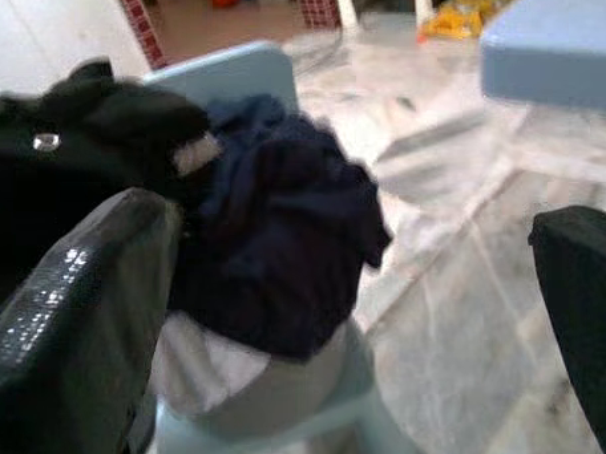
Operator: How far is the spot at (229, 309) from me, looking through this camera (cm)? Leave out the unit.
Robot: 42.8
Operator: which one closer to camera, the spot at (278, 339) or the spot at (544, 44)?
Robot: spot at (544, 44)
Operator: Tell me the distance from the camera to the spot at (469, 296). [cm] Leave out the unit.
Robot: 108.2
